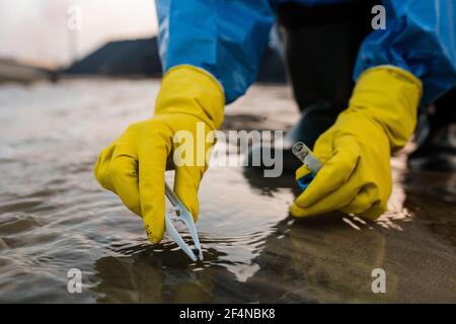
Please give distance of the spot at pixel (349, 141) from the test tube at (306, 157). I need it in mm. Digits only.
64
Please give distance of the yellow rubber glove at (159, 146) from the spot at pixel (93, 235). I need it in mm. Digits only.
141
Please give distance of the spot at pixel (138, 150) from the spot at pixel (410, 62). I need it in mm. Digits only.
451
